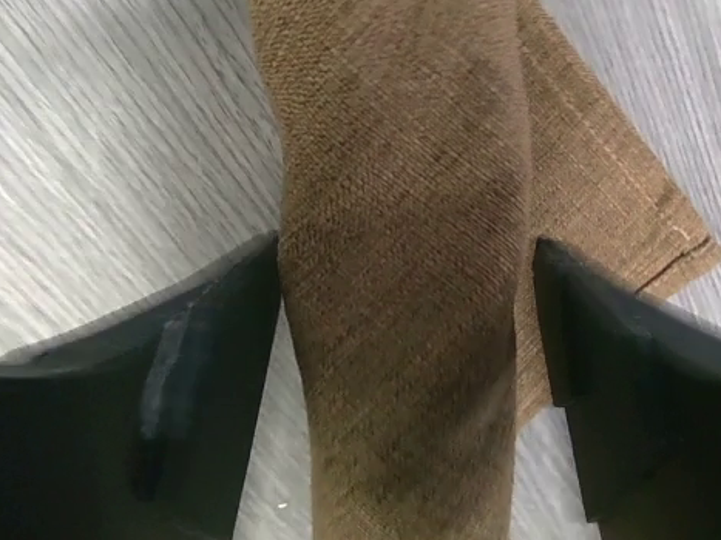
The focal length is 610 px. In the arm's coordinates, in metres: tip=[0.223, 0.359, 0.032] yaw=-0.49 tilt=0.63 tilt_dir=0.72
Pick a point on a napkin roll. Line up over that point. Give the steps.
Napkin roll: at (396, 119)
Going straight down, the gripper lands at: (409, 254)
Offset right in the picture ≈ -0.010 m
Offset up in the picture ≈ 0.039 m
Picture right, in the arm's axes = (cos(yaw), sin(yaw)) = (cos(-0.49), sin(-0.49)) = (0.882, -0.471)
Picture up, in the arm's axes = (-sin(yaw), cos(yaw)) = (0.471, 0.882)
Move = offset right · picture right + offset up · picture up = -0.010 · (0.882, -0.471) + 0.039 · (0.471, 0.882) = (0.010, 0.039) m
Goal = tip + move = (0.223, 0.359) + (0.010, 0.039) = (0.233, 0.398) m
Length of the move = √(0.010² + 0.039²) = 0.040 m
Lined up before the move (within 0.02 m)? 0.040 ≥ 0.02, so no
